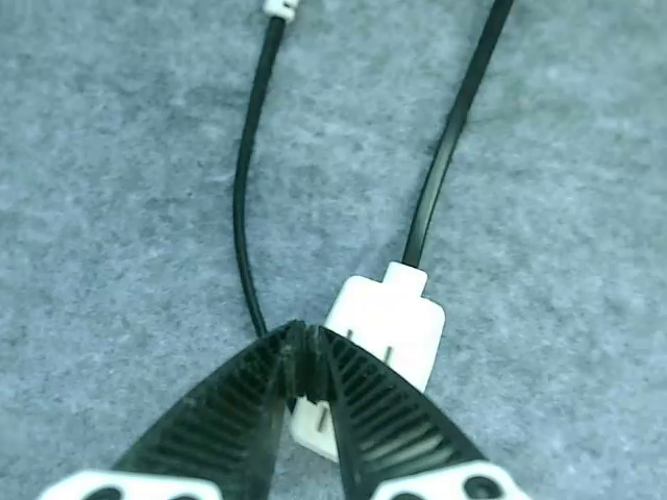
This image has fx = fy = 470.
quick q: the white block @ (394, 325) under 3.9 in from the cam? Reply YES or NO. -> NO.
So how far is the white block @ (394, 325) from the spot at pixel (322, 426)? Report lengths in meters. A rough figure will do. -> 0.03 m.
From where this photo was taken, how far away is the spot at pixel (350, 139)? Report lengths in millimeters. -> 147 mm.
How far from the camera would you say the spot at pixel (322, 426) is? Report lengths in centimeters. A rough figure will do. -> 12 cm.
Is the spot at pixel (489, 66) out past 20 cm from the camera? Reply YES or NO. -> NO.
